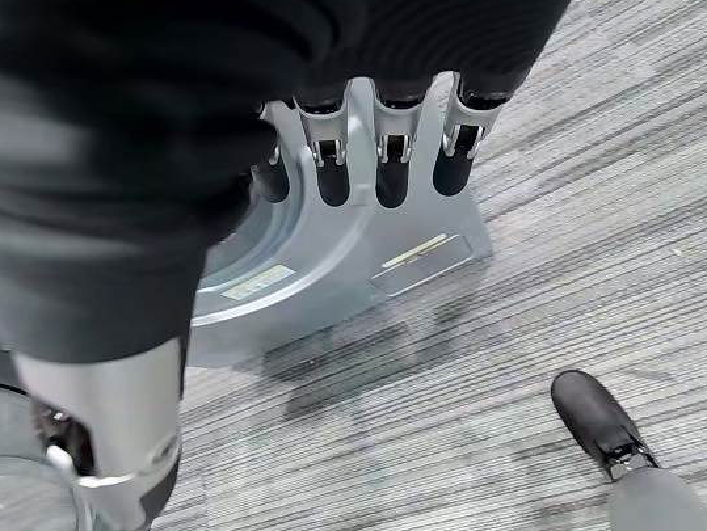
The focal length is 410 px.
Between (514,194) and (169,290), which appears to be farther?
(514,194)

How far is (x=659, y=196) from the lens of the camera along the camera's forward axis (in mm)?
568

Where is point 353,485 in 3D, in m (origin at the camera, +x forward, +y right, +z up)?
(0.626, 0.000, -0.345)

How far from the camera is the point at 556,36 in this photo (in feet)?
2.326

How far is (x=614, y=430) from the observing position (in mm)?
465

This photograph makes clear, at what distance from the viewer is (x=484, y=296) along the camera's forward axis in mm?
622

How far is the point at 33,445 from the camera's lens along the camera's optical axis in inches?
14.42

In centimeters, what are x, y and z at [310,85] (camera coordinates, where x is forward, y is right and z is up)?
(8.0, -0.8, 3.3)

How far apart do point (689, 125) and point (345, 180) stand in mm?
618

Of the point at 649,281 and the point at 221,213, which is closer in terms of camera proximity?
the point at 221,213

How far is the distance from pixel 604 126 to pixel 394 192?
0.592 metres

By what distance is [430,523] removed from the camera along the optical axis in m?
0.564

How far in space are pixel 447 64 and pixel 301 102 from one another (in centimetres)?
5.0

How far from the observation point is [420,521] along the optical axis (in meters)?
0.572

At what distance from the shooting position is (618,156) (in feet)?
1.985

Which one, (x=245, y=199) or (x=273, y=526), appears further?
(x=273, y=526)

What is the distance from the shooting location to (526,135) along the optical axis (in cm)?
67.3

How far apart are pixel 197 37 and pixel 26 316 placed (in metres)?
0.037

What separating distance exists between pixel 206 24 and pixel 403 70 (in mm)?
43

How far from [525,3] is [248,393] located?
783 millimetres

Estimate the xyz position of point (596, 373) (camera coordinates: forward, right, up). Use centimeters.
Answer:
(53.5, 31.8, -14.1)
